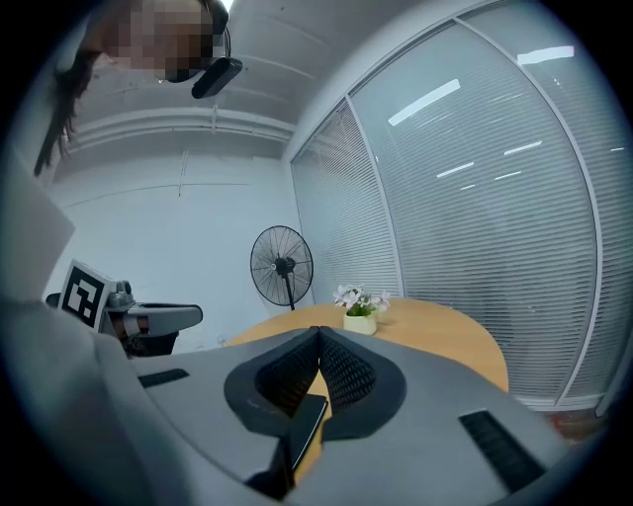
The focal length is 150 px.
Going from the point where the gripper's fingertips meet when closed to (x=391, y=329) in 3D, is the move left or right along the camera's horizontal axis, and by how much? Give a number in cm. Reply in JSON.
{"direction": "right", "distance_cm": 27.2}

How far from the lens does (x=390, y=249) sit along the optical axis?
905 millimetres

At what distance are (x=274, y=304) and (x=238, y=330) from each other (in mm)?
502

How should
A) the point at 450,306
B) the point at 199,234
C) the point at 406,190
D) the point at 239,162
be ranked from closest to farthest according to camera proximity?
the point at 450,306 < the point at 406,190 < the point at 199,234 < the point at 239,162

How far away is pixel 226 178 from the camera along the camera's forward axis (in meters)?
1.557

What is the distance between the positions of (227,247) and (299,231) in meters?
0.836

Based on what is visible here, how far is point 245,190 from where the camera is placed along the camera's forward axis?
1.667 m

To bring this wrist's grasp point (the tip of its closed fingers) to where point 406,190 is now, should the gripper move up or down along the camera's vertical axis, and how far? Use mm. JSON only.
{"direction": "up", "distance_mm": 422}

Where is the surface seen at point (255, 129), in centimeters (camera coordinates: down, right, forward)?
(-152.1, -78.4, 145.4)

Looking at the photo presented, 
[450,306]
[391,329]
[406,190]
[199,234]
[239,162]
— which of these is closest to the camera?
[391,329]

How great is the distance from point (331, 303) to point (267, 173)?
6.089 ft

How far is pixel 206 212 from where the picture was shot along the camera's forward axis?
1405 mm

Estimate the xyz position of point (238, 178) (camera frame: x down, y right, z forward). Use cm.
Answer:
(-94.3, -101.1, 163.6)

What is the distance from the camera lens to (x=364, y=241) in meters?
1.065

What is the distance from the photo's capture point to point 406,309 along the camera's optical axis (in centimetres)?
61.7

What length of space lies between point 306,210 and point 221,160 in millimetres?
1318

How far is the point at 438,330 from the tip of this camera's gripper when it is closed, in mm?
534

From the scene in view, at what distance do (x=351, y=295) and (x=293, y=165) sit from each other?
1845 millimetres

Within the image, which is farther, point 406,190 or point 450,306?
point 406,190

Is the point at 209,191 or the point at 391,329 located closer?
the point at 391,329

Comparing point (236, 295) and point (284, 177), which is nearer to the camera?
point (236, 295)

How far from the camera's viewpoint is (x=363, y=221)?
1050 mm

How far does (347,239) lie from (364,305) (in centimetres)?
78.3

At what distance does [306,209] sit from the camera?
1.630 meters

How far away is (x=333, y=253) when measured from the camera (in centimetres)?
135.0

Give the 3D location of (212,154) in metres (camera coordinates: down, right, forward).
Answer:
(-1.266, -1.373, 1.471)

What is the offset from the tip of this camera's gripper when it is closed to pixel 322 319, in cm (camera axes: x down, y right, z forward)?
(27.8, 2.4, 60.4)
